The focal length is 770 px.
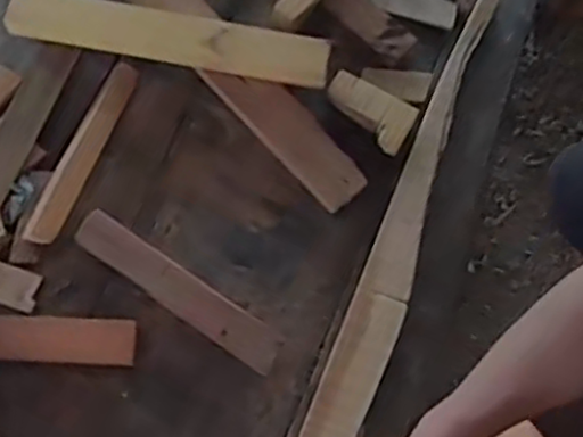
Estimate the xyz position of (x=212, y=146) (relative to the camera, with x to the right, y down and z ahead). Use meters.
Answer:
(-0.109, -0.099, 1.064)

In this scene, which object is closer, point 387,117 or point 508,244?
point 387,117

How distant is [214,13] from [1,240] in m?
0.437

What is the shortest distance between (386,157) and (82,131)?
0.408m

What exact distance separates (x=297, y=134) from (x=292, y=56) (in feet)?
0.372

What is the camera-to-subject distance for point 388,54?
111.5 cm

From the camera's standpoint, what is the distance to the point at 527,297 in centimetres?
172.5

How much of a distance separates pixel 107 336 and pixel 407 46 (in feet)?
1.926

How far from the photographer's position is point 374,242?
0.989 metres

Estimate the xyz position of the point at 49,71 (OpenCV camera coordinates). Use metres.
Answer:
(-0.338, -0.206, 1.093)

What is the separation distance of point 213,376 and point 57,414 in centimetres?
18.3

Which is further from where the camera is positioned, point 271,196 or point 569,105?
point 569,105

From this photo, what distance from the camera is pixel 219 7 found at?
1.131 m

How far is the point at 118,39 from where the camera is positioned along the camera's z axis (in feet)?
3.594

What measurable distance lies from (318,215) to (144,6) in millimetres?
394

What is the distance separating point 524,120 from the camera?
5.994 ft

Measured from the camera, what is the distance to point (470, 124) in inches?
42.52

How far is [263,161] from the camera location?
1055 millimetres

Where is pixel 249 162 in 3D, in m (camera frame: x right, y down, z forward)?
(-0.057, -0.077, 1.055)

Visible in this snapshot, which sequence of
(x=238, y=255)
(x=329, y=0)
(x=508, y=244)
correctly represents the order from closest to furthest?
(x=238, y=255) < (x=329, y=0) < (x=508, y=244)

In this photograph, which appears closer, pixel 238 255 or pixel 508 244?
pixel 238 255

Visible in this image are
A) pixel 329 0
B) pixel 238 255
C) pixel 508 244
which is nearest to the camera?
pixel 238 255

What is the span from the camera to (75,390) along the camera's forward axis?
917 millimetres
